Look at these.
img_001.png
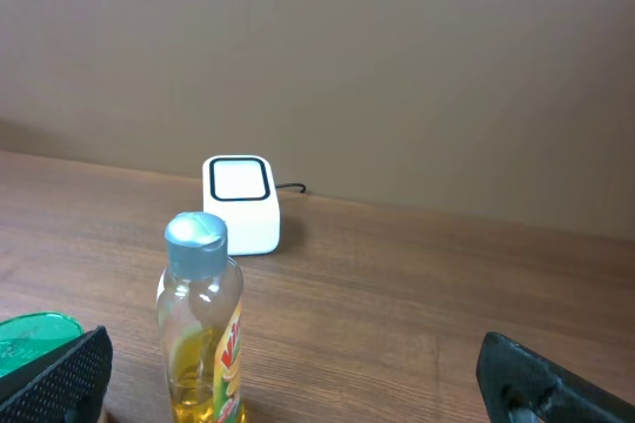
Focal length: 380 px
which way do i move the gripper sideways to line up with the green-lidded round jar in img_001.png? left
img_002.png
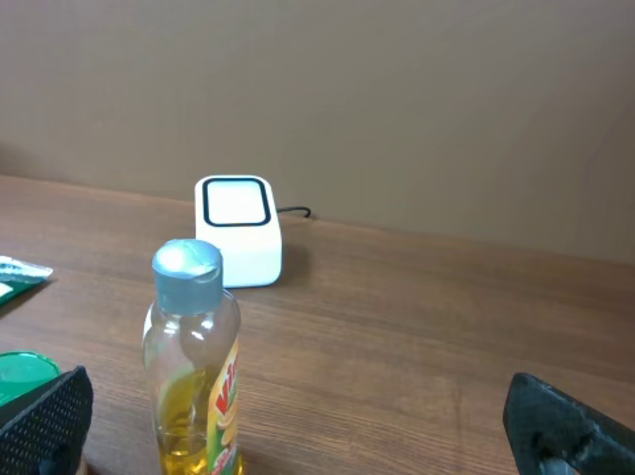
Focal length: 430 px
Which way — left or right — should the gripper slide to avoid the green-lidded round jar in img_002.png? right
